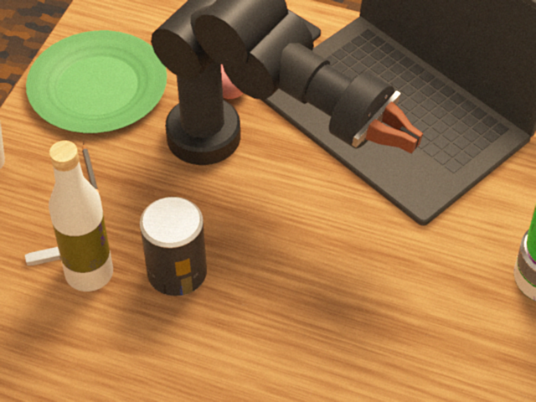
Tell me by how much the pencil at (90, 167) is farther from the camera than the bottle at (78, 222). (in meters) Leave out the unit.

0.22

How far away from the viewer does the USB stick at (43, 256) sit in meters? Leave out the unit.

1.54

How far off is point (83, 115) from whoever took this picture in meters? Leave out the unit.

1.69

